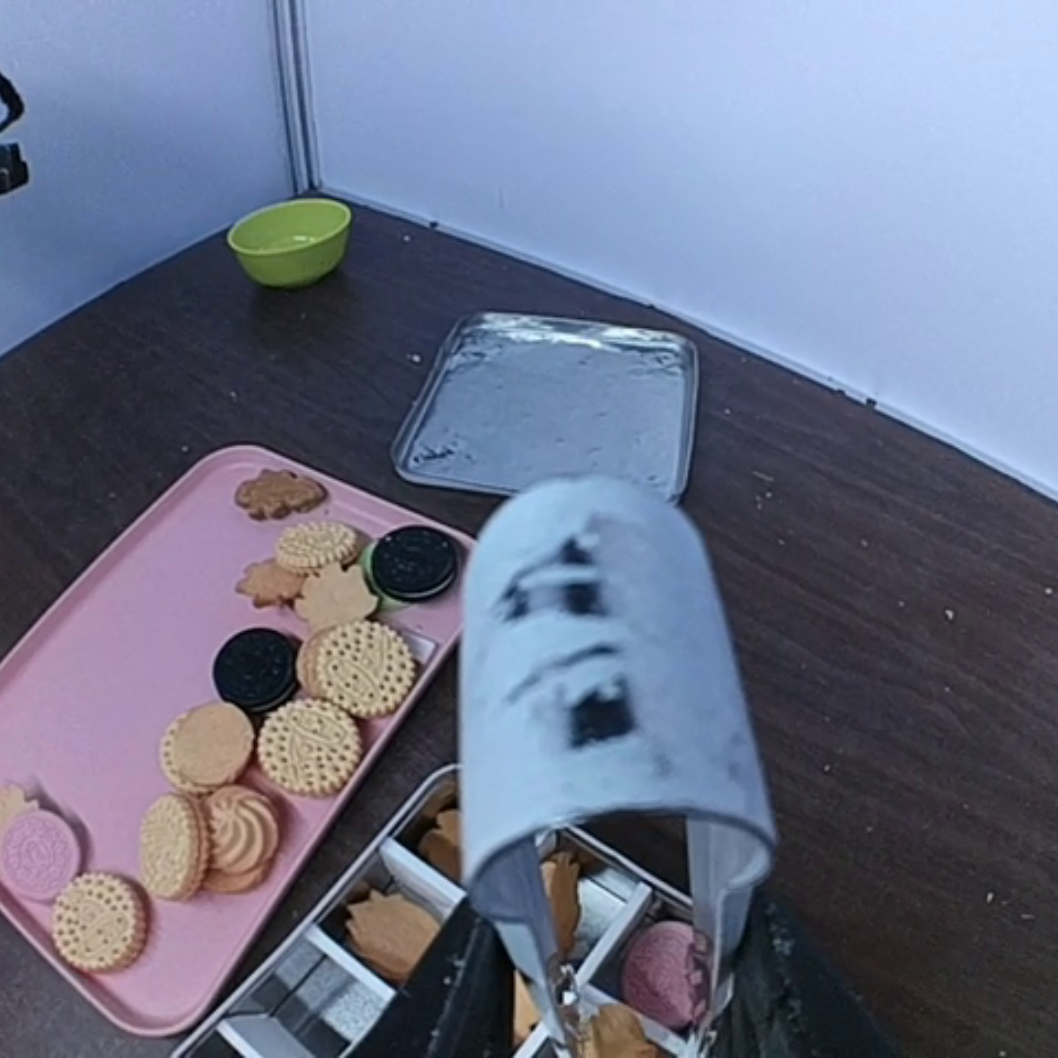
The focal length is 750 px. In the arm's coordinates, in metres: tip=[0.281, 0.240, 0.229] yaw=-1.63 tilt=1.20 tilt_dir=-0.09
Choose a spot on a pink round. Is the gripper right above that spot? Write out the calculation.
Pink round: at (38, 858)
Going straight down, the gripper lands at: (623, 923)
Gap right in the image ≈ -0.256 m
Gap up in the image ≈ 0.042 m
Image right, in the arm's axes = (cos(yaw), sin(yaw)) = (cos(-1.63), sin(-1.63)) = (-0.059, -0.998)
Image up, in the arm's axes = (-sin(yaw), cos(yaw)) = (0.998, -0.059)
Move = gap right × image right + gap up × image up = -0.256 × (-0.059, -0.998) + 0.042 × (0.998, -0.059) = (0.057, 0.253) m
Goal = tip + move = (0.281, 0.240) + (0.057, 0.253) = (0.338, 0.493) m
Length of the move = √(0.057² + 0.253²) = 0.259 m
Lined up (within 0.02 m)? 0.259 ≥ 0.02, so no
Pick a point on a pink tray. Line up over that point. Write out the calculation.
Pink tray: at (67, 721)
Going straight down, the gripper lands at: (623, 923)
Gap right in the image ≈ -0.275 m
Gap up in the image ≈ 0.121 m
Image right, in the arm's axes = (cos(yaw), sin(yaw)) = (cos(-1.63), sin(-1.63)) = (-0.059, -0.998)
Image up, in the arm's axes = (-sin(yaw), cos(yaw)) = (0.998, -0.059)
Move = gap right × image right + gap up × image up = -0.275 × (-0.059, -0.998) + 0.121 × (0.998, -0.059) = (0.137, 0.267) m
Goal = tip + move = (0.281, 0.240) + (0.137, 0.267) = (0.418, 0.507) m
Length of the move = √(0.137² + 0.267²) = 0.300 m
Lined up before the move (within 0.02 m)? 0.300 ≥ 0.02, so no
